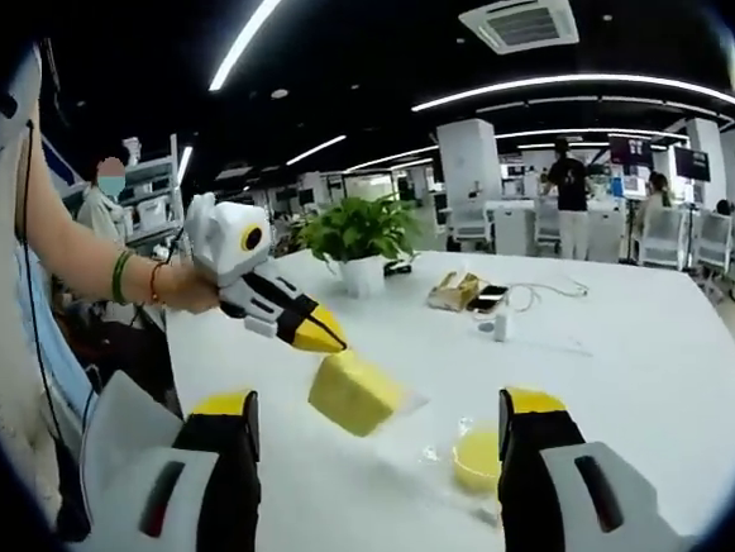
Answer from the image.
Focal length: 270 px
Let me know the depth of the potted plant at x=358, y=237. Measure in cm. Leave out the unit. 77.7
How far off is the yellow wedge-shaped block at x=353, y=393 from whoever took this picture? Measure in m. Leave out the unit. 0.246
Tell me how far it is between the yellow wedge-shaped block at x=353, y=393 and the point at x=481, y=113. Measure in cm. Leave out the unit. 595.4
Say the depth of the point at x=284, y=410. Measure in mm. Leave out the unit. 412
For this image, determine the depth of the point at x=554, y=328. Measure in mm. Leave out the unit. 468
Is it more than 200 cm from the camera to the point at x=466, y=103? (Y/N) Y
